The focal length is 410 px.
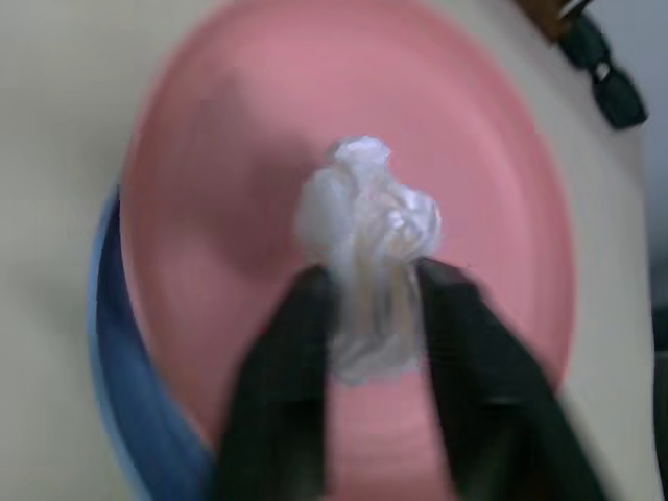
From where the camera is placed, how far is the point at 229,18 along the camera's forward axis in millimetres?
164

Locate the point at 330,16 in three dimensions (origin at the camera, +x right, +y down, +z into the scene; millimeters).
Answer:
(1, -103, 179)

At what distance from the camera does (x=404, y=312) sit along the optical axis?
98 millimetres

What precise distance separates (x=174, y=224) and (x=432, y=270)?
83mm

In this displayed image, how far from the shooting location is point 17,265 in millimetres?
126

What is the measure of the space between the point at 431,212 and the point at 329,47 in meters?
0.109

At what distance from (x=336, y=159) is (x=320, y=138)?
66mm

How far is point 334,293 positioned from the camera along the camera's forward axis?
9.4cm

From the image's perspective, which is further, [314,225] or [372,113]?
[372,113]

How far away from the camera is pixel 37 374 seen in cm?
11.9

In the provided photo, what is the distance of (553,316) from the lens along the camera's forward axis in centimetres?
20.4

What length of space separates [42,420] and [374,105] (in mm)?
173

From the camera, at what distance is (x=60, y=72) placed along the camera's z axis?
154mm

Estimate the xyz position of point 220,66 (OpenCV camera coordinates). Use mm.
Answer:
(-41, -70, 156)

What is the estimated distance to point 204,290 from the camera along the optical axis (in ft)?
0.422

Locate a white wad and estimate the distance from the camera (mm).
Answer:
[368,225], 101 mm

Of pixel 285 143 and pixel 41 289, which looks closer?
pixel 41 289

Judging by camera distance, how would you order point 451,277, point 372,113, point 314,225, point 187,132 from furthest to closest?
point 372,113 → point 187,132 → point 314,225 → point 451,277
